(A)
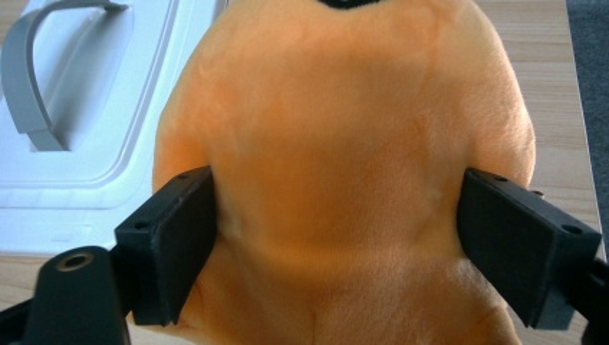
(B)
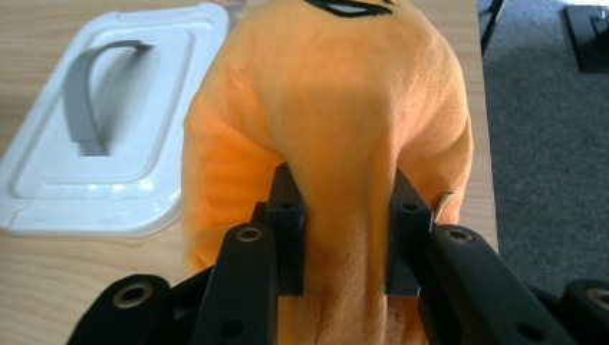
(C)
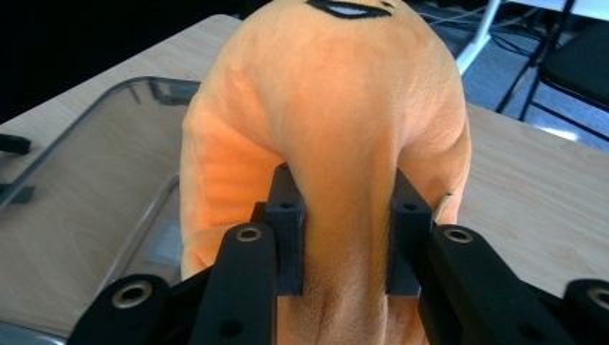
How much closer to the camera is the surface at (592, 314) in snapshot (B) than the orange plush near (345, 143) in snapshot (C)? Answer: 2.9 centimeters
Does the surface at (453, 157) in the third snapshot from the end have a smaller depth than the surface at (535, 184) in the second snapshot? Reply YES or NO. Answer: YES
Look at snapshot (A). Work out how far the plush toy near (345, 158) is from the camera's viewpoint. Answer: 9.5 centimeters
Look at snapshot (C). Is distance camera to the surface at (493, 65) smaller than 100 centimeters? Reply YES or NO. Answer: NO
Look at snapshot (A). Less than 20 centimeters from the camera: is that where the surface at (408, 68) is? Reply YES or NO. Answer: YES
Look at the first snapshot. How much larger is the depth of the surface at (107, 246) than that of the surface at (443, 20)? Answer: 7.1 centimeters
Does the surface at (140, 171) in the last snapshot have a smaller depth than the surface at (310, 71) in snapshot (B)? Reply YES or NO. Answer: NO
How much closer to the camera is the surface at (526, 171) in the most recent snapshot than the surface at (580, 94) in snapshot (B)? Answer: 50.7 centimeters
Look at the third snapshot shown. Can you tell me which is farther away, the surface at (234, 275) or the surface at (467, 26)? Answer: The surface at (467, 26)
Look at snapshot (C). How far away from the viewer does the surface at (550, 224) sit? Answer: 33.6 centimeters
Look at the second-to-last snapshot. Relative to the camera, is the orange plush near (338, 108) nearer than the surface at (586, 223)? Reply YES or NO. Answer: YES
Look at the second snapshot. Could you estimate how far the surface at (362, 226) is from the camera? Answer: 8.3 centimeters
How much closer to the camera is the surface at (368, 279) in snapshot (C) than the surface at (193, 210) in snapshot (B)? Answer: 4.1 centimeters
